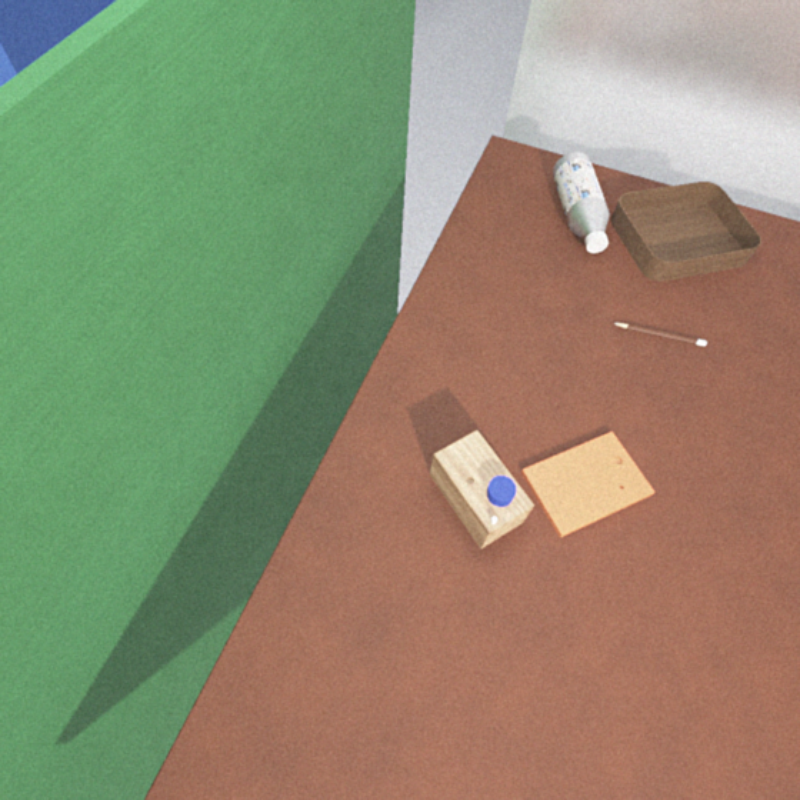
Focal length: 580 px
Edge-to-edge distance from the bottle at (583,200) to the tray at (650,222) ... 0.02 m
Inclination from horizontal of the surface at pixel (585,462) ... 0 deg
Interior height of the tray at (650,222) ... 0.04 m
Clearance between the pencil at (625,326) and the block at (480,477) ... 0.29 m
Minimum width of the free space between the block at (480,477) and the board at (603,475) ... 0.03 m
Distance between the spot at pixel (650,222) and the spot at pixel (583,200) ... 0.14 m
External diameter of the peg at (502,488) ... 0.03 m
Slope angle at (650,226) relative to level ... 0 deg
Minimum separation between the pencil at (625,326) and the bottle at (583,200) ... 0.13 m
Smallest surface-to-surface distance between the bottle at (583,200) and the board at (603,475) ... 0.30 m
